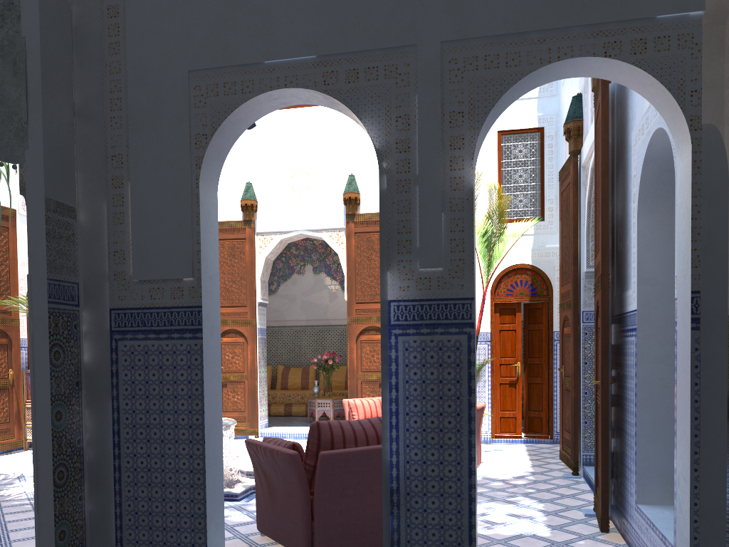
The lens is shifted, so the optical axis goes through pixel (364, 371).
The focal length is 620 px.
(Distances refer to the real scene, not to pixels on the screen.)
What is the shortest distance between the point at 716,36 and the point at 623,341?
7.30m

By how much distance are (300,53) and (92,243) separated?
1.09 meters

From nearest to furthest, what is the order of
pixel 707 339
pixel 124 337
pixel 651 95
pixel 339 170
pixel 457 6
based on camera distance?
pixel 651 95 < pixel 457 6 < pixel 707 339 < pixel 124 337 < pixel 339 170

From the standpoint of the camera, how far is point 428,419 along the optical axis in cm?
222

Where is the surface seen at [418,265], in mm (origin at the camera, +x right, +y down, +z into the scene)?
(193, -378, 2212)

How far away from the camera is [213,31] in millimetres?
2333

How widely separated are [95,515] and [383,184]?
1732mm

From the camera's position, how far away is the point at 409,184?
2208 mm

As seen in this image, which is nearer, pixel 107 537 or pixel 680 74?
pixel 680 74

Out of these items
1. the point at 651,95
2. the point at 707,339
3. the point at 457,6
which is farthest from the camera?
the point at 707,339

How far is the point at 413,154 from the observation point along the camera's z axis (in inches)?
86.7

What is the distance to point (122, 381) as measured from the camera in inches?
97.3

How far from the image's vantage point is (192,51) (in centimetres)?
235

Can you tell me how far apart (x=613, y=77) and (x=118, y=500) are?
237 centimetres

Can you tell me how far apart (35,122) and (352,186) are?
491cm

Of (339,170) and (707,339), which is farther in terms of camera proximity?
(339,170)

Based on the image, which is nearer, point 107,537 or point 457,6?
point 457,6

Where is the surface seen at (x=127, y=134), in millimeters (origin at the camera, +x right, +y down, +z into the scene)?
(-922, -923, 2430)

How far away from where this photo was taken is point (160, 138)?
2.39 metres

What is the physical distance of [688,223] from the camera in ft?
6.27

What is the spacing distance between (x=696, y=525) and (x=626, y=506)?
1.22 meters

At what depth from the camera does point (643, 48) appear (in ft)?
6.67

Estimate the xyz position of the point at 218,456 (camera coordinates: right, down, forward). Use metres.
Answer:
(-0.55, 0.32, 2.35)
